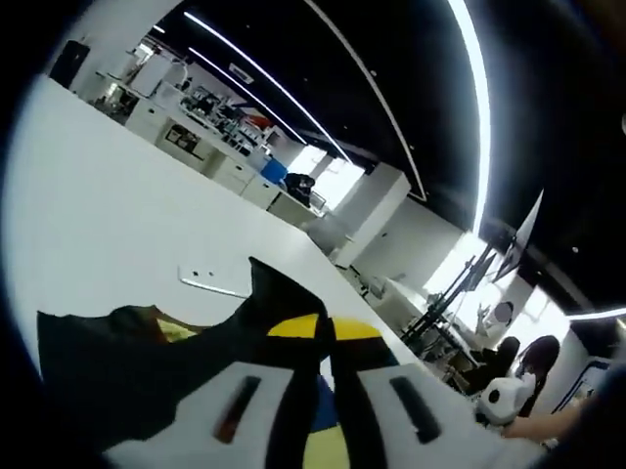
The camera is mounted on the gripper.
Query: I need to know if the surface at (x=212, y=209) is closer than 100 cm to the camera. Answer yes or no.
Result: Yes.
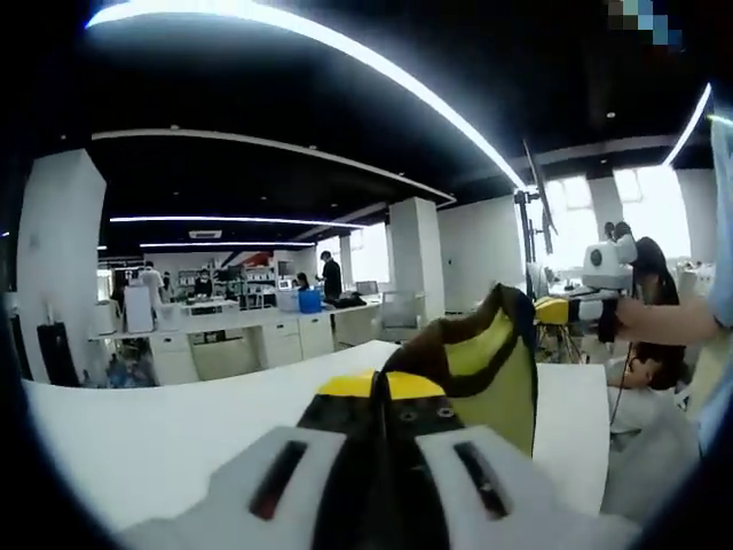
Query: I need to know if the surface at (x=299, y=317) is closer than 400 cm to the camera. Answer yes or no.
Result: Yes.
